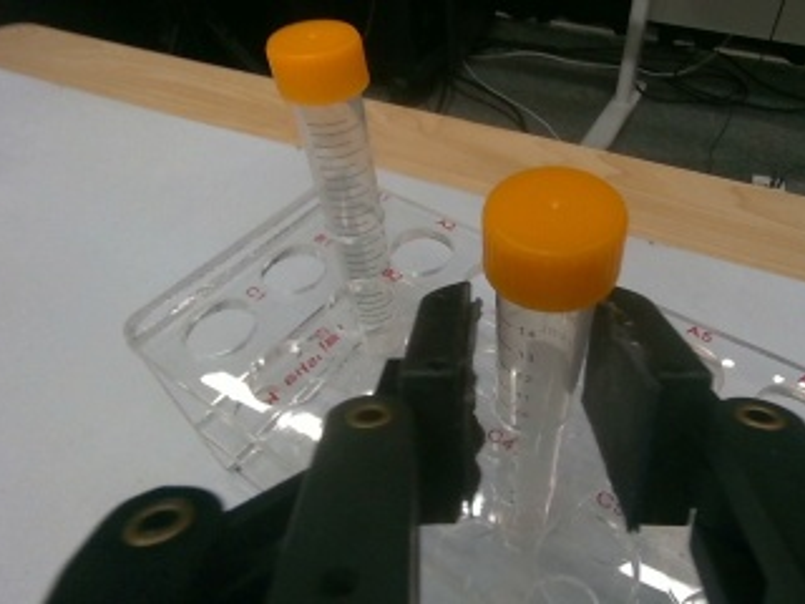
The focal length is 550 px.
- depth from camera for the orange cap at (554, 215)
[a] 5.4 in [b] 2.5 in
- b
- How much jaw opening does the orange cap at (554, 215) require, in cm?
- 1.6 cm
